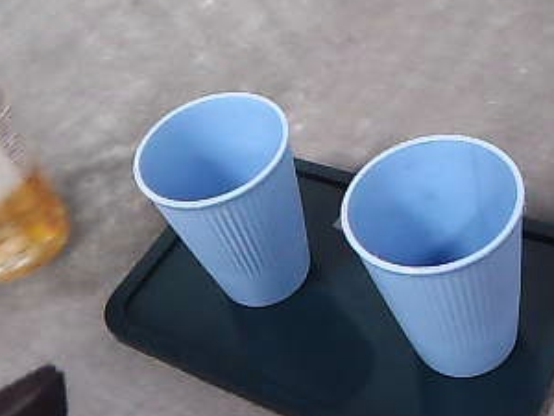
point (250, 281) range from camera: 46.7 centimetres
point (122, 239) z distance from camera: 55.9 centimetres
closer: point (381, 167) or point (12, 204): Point (381, 167)
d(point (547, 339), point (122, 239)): 28.1 centimetres
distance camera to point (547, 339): 42.1 centimetres
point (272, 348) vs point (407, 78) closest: Point (272, 348)
